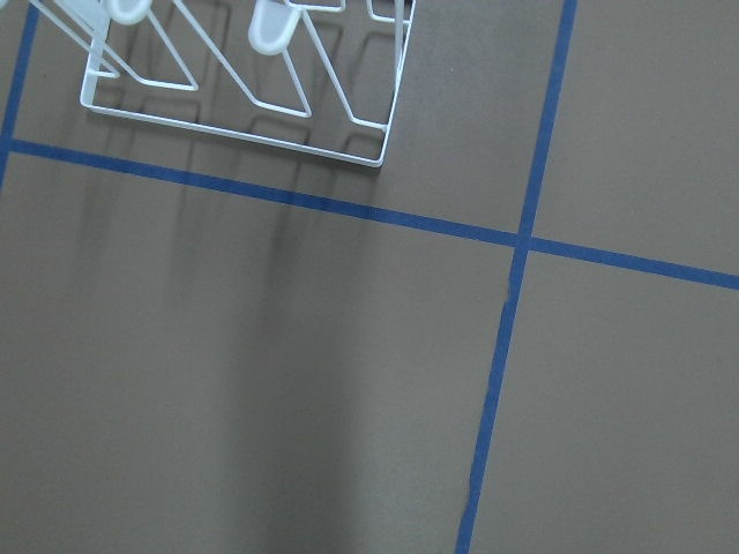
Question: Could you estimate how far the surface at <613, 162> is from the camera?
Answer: 38.6 cm

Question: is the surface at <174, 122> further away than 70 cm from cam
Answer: no

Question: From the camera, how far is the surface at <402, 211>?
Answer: 39.2 cm

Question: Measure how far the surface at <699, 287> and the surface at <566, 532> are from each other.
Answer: 20.0 cm

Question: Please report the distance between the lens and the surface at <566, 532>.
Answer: 38.2 cm

